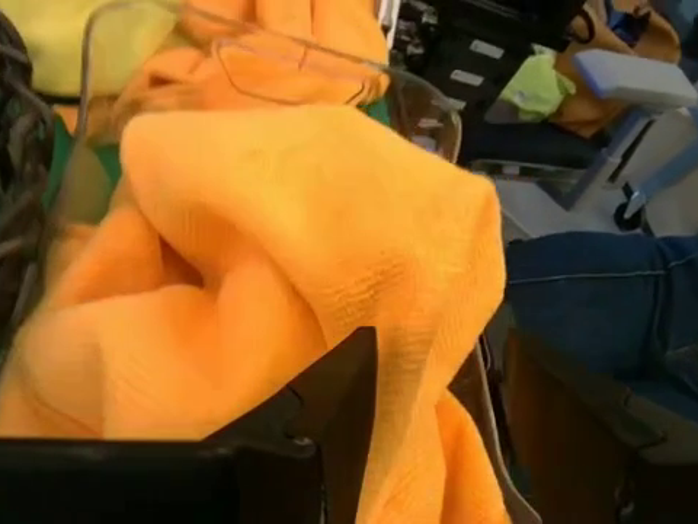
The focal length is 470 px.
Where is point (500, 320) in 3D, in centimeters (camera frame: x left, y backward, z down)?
(-7.9, -23.9, 3.1)

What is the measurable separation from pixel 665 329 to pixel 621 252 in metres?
0.10

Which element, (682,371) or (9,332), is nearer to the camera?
(9,332)

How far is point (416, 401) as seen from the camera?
116 millimetres

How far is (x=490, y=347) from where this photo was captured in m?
0.22

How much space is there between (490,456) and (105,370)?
138mm

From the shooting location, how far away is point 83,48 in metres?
0.27

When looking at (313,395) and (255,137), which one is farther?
(255,137)

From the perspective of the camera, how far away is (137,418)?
10.9cm

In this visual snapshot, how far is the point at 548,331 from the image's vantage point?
427 millimetres

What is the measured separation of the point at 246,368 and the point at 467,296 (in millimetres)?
60

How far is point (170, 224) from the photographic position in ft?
0.50

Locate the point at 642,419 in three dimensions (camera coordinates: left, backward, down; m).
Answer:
(-0.039, -0.060, 0.021)

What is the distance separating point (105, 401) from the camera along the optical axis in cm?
11.5

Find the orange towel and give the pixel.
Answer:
[423, 393]

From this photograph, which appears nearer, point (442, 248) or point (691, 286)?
point (442, 248)

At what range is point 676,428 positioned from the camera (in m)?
0.06

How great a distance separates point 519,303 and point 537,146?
677 mm
